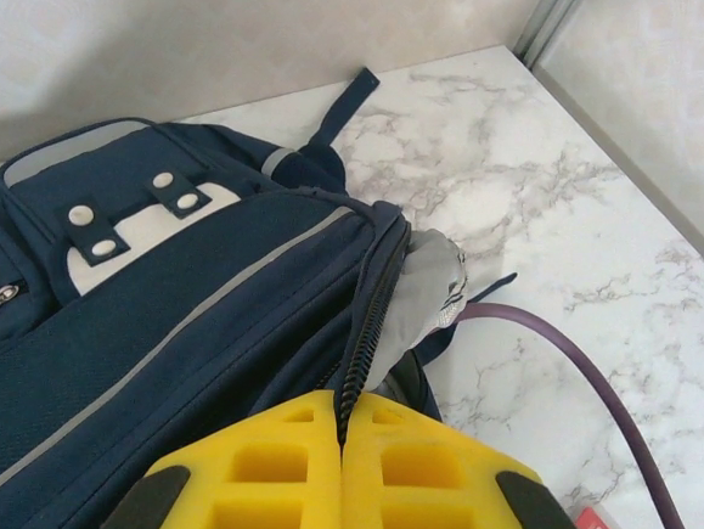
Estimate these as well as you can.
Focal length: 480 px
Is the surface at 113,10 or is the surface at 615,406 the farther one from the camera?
surface at 615,406
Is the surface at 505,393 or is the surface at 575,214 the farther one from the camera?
surface at 575,214
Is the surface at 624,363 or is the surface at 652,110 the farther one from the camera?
surface at 652,110
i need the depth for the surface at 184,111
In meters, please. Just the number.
0.465
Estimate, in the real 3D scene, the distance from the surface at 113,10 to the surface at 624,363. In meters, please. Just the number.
0.519
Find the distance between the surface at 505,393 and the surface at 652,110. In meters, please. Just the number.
0.408
